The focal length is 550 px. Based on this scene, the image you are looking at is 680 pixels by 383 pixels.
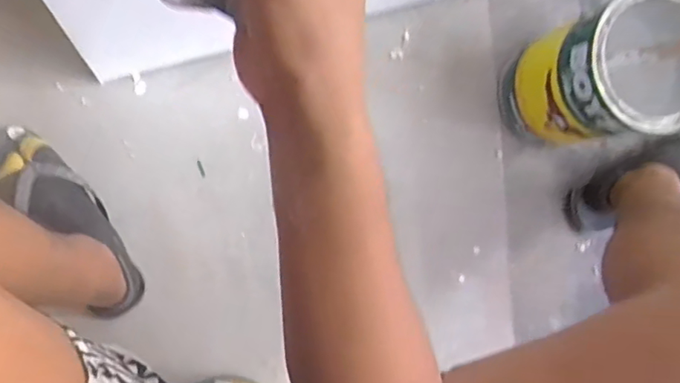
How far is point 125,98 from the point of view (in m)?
0.71

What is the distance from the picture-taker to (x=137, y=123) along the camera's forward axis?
721mm

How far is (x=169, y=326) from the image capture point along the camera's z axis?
738 mm

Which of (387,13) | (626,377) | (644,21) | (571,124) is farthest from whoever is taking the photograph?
(387,13)

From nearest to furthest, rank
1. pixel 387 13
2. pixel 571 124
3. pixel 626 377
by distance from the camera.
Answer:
pixel 626 377 < pixel 571 124 < pixel 387 13

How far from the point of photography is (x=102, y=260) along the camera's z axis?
591 mm

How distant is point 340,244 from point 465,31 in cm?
58.1

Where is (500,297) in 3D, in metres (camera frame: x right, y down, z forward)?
(0.237, 0.157, 0.818)

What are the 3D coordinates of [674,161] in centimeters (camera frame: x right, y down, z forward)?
(45.0, -4.0, 76.9)

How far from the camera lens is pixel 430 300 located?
0.80 meters

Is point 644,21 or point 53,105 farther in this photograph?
point 53,105

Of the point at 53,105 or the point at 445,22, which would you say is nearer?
the point at 53,105

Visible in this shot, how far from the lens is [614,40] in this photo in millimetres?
647

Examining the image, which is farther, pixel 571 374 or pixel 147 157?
pixel 147 157

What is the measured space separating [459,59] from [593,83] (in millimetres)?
216

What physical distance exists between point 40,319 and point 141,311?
1.245ft

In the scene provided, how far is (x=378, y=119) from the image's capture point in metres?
0.80

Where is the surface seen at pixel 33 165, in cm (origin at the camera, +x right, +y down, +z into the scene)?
(-37.4, -3.2, 64.9)

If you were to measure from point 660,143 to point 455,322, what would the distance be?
38.0 centimetres

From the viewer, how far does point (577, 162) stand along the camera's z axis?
0.81 metres

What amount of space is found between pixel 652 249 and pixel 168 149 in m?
0.57

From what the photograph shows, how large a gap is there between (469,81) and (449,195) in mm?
165

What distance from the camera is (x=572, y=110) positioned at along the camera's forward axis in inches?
26.58
